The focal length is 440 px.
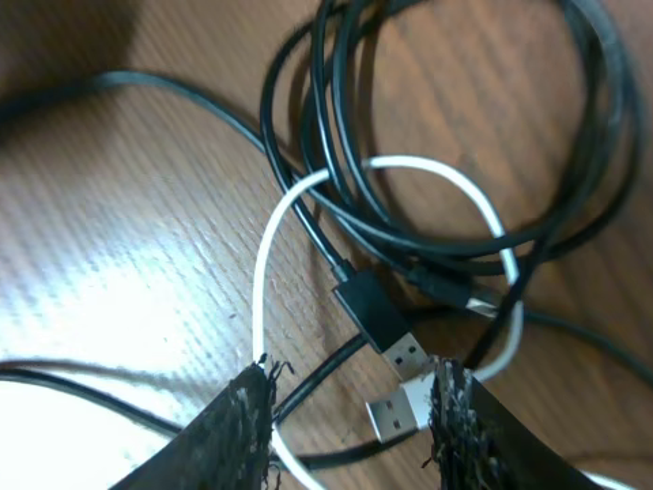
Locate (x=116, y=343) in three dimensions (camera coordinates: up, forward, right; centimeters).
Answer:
(-3.6, 16.4, -7.7)

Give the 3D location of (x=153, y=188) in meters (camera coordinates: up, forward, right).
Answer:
(0.021, 0.166, -0.064)

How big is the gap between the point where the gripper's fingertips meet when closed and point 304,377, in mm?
70

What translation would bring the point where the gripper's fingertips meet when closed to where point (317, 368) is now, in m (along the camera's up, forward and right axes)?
(-0.011, 0.067, -0.006)

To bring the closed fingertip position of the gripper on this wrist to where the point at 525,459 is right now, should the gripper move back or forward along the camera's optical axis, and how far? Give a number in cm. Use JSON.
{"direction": "back", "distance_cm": 3.6}

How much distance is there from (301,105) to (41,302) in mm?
120

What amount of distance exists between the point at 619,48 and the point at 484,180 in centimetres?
7.4

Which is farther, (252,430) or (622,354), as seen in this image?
(622,354)

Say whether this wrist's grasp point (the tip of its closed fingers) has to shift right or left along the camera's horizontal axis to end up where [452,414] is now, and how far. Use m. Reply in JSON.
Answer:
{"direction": "right", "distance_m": 0.022}

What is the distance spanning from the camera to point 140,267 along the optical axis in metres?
0.165

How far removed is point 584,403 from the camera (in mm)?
160

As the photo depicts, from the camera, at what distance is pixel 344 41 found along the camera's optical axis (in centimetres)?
16.0

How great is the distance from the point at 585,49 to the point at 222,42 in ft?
0.460

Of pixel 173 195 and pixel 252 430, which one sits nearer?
pixel 252 430

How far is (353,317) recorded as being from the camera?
15.4cm

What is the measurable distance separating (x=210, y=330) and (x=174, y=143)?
7.1 cm

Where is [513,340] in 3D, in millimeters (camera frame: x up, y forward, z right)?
(-36, 161, 70)

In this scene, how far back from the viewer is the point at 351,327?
16.3cm

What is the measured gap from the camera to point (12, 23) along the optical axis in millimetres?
170

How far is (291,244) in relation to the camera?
0.540 ft

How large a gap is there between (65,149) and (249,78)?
73 millimetres

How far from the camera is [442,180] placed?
16.5 centimetres

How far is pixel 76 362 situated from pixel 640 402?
0.686 feet

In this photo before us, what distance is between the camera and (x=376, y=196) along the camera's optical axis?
0.164m
